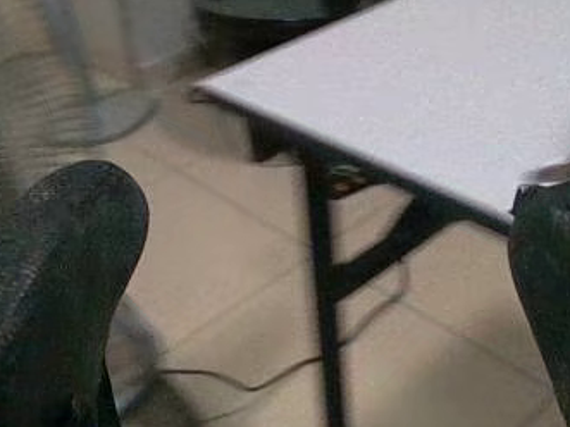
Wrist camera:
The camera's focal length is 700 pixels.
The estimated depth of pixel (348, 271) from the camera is 65.5 cm.
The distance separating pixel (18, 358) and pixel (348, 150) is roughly 40.4 cm.
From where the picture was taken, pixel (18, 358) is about 6.2 cm away.
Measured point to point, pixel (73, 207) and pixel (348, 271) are 58.3 cm apart.
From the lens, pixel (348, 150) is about 45.8 cm away.
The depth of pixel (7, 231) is 7.5 cm.
